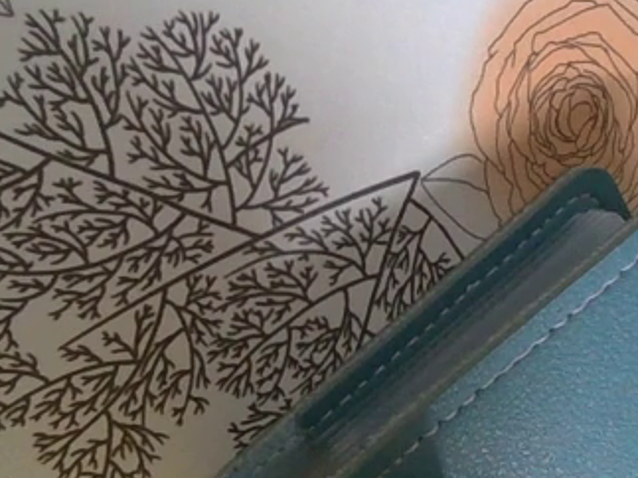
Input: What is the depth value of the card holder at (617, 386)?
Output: The card holder at (617, 386) sits about 9.7 cm away.
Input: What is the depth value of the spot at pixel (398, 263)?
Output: The spot at pixel (398, 263) sits about 10.5 cm away.
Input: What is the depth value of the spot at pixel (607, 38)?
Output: The spot at pixel (607, 38) sits about 11.3 cm away.
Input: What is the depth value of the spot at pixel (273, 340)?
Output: The spot at pixel (273, 340) sits about 10.0 cm away.
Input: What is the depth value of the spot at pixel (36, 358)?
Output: The spot at pixel (36, 358) sits about 8.8 cm away.
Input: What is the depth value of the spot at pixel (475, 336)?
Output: The spot at pixel (475, 336) sits about 9.7 cm away.
